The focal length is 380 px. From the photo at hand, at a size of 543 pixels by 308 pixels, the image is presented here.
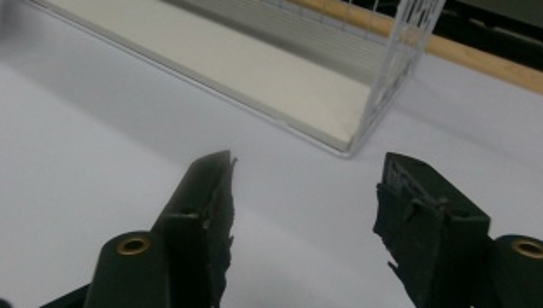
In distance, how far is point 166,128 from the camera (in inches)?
11.32

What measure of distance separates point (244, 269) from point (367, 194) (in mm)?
102

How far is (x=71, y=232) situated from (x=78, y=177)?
1.73 inches

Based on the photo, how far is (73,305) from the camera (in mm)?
66

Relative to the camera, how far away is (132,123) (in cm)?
28.8

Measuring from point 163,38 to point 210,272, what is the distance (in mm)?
322

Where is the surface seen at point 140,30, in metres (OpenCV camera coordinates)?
(-0.126, -0.119, 0.364)

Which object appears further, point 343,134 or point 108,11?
point 108,11

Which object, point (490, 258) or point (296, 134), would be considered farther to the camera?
point (296, 134)

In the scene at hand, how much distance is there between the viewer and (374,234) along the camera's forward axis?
239mm

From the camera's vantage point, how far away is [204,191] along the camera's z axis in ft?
0.270

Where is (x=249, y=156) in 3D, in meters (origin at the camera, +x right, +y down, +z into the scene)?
(-0.016, 0.002, 0.276)

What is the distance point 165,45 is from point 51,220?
192 mm

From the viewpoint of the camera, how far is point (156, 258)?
0.067 m

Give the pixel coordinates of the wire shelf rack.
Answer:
(267, 37)

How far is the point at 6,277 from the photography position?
0.196 metres

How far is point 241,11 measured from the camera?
0.412 meters

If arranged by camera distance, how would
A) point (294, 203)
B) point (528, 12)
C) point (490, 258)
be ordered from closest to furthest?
1. point (490, 258)
2. point (294, 203)
3. point (528, 12)
